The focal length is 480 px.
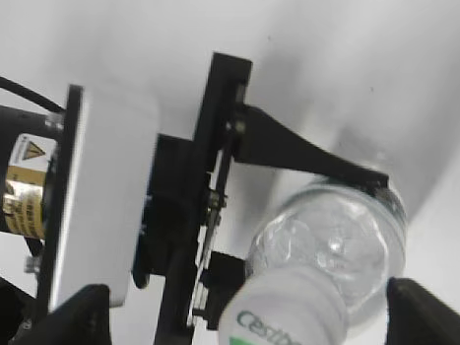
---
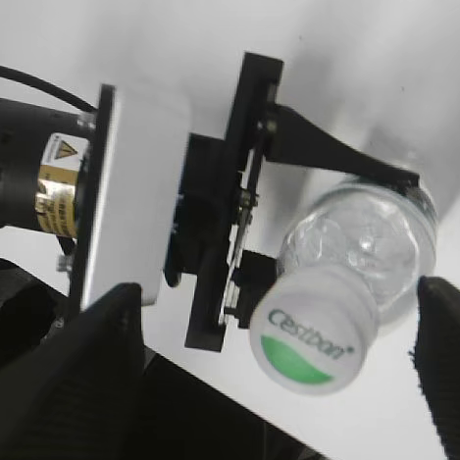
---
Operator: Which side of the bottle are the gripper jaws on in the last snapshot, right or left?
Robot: left
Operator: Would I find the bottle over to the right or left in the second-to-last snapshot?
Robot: right
